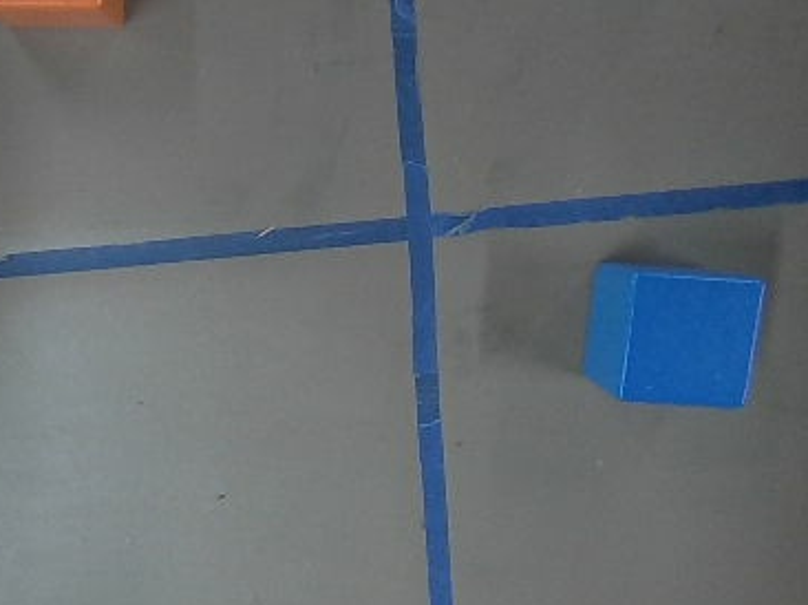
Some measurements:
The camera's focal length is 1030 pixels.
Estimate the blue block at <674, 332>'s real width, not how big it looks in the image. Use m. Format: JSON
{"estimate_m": 0.063}

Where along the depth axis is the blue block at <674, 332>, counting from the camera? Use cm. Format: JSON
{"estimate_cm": 38.0}

